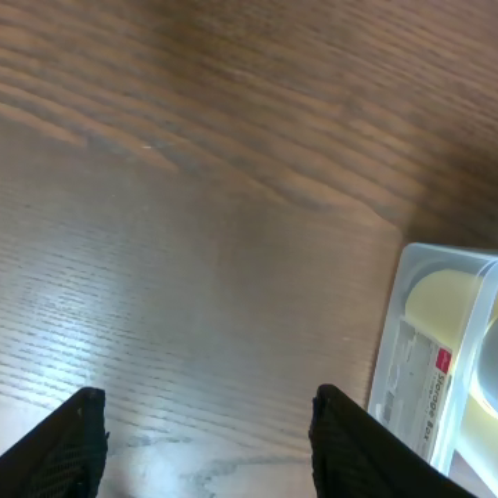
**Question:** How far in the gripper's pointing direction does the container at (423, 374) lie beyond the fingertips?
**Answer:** ~13.2 cm

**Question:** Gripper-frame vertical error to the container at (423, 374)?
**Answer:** Down 10.8 cm

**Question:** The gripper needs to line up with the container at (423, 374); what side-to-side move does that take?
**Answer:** Right 13.2 cm

